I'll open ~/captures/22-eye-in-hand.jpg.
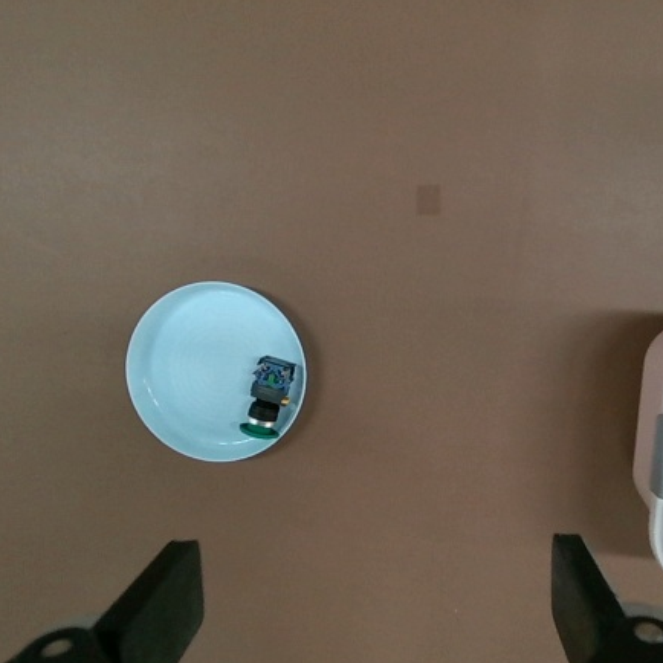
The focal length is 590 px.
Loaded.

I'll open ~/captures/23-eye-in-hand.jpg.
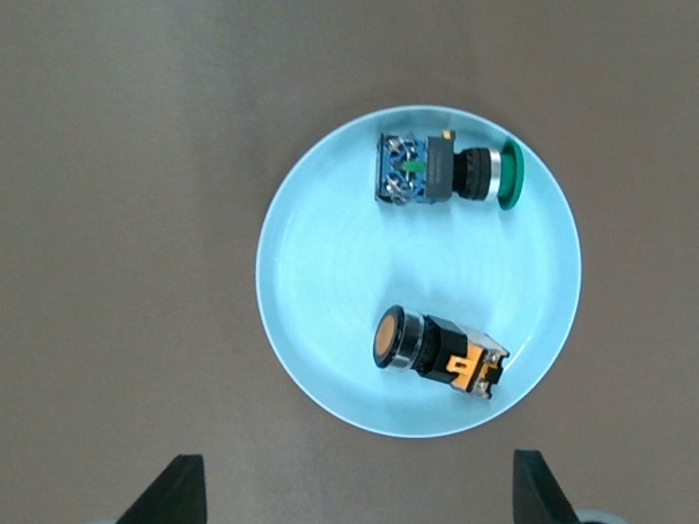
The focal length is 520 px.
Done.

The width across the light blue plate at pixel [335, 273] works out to 0.184 m.
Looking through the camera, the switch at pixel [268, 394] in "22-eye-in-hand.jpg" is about 0.584 m away.
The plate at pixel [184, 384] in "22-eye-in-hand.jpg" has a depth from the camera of 0.615 m.
